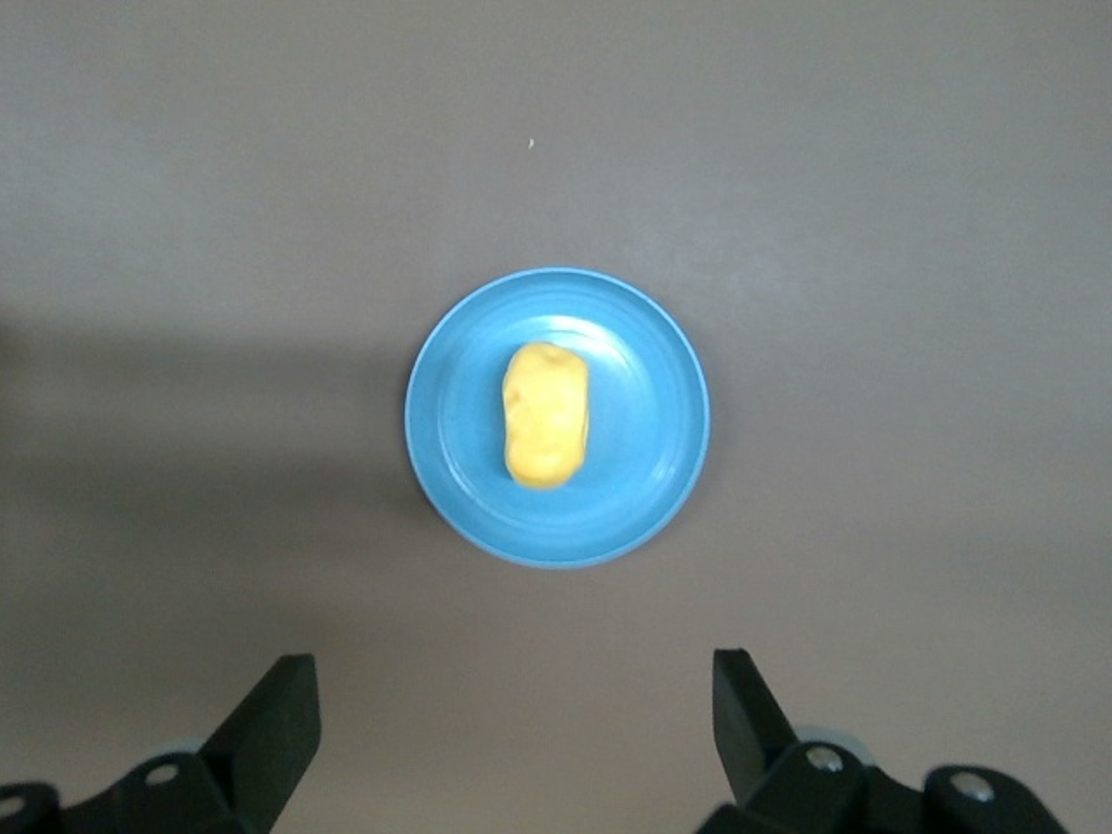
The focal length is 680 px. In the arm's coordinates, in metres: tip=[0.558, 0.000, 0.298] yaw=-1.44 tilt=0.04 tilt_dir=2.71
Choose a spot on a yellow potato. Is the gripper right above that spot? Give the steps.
Yellow potato: pixel (546, 374)
Going straight down, the gripper lands at: (547, 457)
Offset right in the picture ≈ -0.001 m
Offset up in the picture ≈ 0.049 m
Picture right, in the arm's axes = (cos(yaw), sin(yaw)) = (cos(-1.44), sin(-1.44)) = (0.130, -0.991)
Picture up, in the arm's axes = (-sin(yaw), cos(yaw)) = (0.991, 0.130)
Move = offset right × picture right + offset up × picture up = -0.001 × (0.130, -0.991) + 0.049 × (0.991, 0.130) = (0.048, 0.007) m
Goal = tip + move = (0.558, 0.000) + (0.048, 0.007) = (0.606, 0.007) m
Length of the move = √(0.048² + 0.007²) = 0.049 m
Lined up (within 0.02 m)? 0.049 ≥ 0.02, so no
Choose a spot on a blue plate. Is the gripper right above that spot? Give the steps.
Blue plate: pixel (650, 403)
Going straight down, the gripper lands at: (547, 457)
Offset right in the picture ≈ 0.067 m
Offset up in the picture ≈ 0.025 m
Picture right, in the arm's axes = (cos(yaw), sin(yaw)) = (cos(-1.44), sin(-1.44)) = (0.130, -0.991)
Picture up, in the arm's axes = (-sin(yaw), cos(yaw)) = (0.991, 0.130)
Move = offset right × picture right + offset up × picture up = 0.067 × (0.130, -0.991) + 0.025 × (0.991, 0.130) = (0.033, -0.063) m
Goal = tip + move = (0.558, 0.000) + (0.033, -0.063) = (0.591, -0.063) m
Length of the move = √(0.033² + (-0.063)²) = 0.071 m
Lined up (within 0.02 m)? 0.071 ≥ 0.02, so no
